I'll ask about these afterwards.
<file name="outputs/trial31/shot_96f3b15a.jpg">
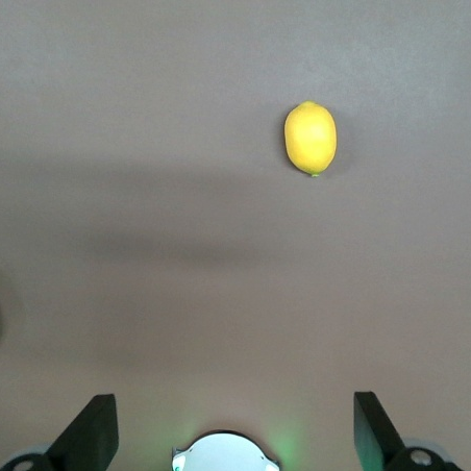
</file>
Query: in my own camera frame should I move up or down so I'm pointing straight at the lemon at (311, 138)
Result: The gripper should go up.
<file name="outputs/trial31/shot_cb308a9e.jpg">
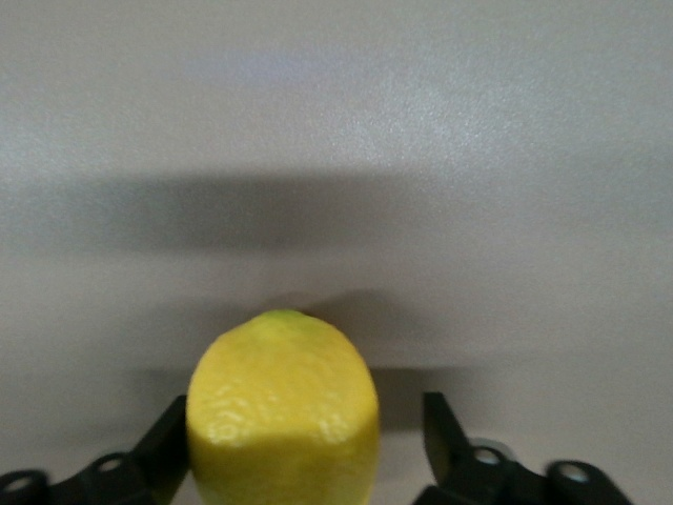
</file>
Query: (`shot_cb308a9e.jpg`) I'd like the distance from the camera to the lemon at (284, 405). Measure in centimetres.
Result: Close to 11.5cm.
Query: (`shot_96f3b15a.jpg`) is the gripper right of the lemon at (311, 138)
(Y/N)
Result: N
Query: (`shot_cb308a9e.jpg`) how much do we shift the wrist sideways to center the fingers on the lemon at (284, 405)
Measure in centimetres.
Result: 0.5cm left, approximately.
